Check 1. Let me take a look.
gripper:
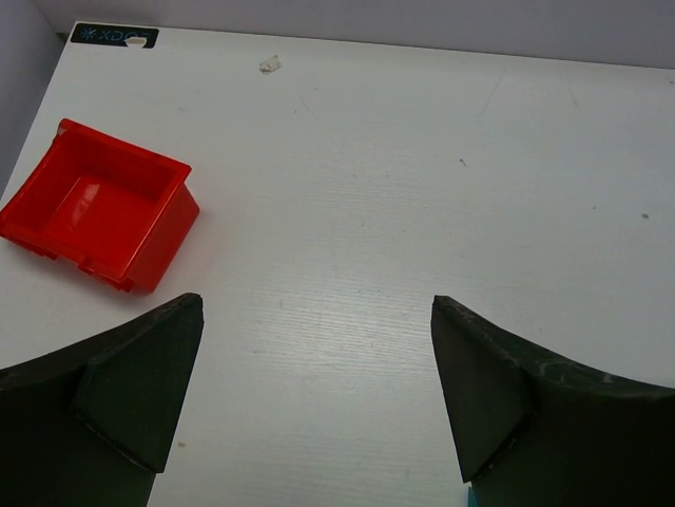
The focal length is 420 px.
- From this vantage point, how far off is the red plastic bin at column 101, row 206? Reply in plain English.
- The picture puts the red plastic bin at column 101, row 206 at a depth of 44.6 centimetres.
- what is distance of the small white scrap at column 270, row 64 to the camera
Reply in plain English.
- The z-distance from the camera to the small white scrap at column 270, row 64 is 52.0 centimetres.
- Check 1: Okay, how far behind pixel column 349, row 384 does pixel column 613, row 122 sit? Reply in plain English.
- Relative to the camera, pixel column 613, row 122 is deeper than pixel column 349, row 384 by 10.8 centimetres.
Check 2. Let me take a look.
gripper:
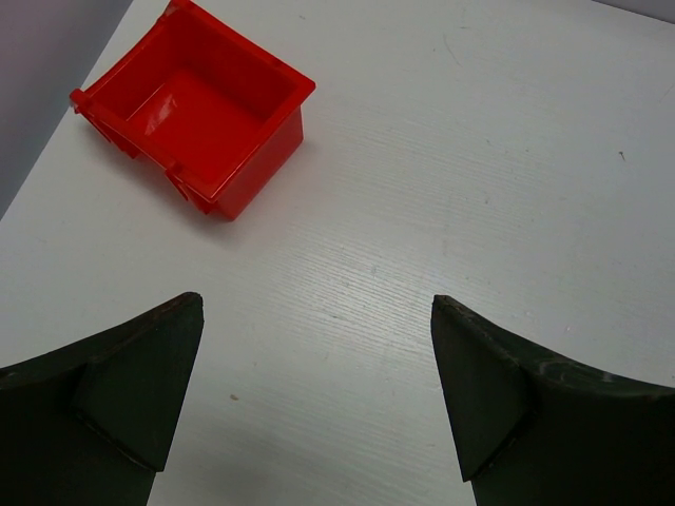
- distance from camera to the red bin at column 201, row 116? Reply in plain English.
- The red bin at column 201, row 116 is at a depth of 38.6 centimetres.
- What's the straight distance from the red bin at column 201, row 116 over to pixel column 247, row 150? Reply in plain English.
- Going straight from the red bin at column 201, row 116 to pixel column 247, row 150 covers 12.6 centimetres.
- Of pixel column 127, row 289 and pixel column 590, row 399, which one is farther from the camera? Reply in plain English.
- Depth comparison of pixel column 590, row 399 and pixel column 127, row 289: the farther is pixel column 127, row 289.
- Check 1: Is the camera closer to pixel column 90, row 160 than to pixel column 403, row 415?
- nope
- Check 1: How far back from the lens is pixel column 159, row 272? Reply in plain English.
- Pixel column 159, row 272 appears at a camera distance of 40.9 centimetres.
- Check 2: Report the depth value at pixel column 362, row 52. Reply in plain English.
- Measured from the camera, pixel column 362, row 52 is 40.9 centimetres away.
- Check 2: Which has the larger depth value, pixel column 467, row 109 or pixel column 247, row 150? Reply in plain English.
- Out of pixel column 467, row 109 and pixel column 247, row 150, the one further from the camera is pixel column 467, row 109.
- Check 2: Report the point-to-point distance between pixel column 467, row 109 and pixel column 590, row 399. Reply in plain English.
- The direct distance between pixel column 467, row 109 and pixel column 590, row 399 works out to 38.5 centimetres.
